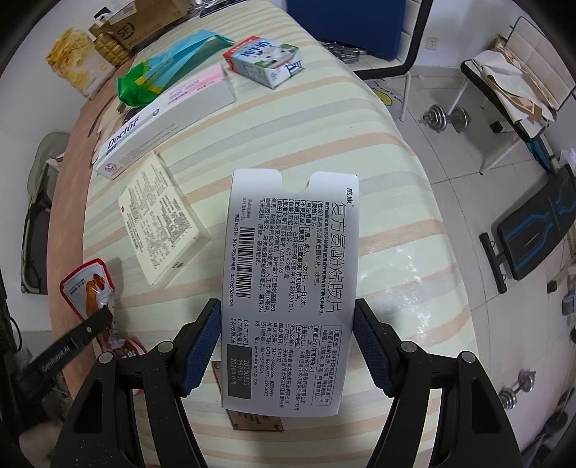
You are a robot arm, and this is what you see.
Would you say the flattened white medicine box seen at (290, 273) or the milk carton seen at (266, 61) is farther from the camera?

The more distant is the milk carton.

Camera distance of the cream box seen at (158, 215)?

Its depth is about 0.177 m.

Along the viewing direction, how far away is pixel (305, 432)?

Around 0.135 m.

Which is the more faraway one, pixel (364, 204) or pixel (205, 192)?

The more distant is pixel (205, 192).

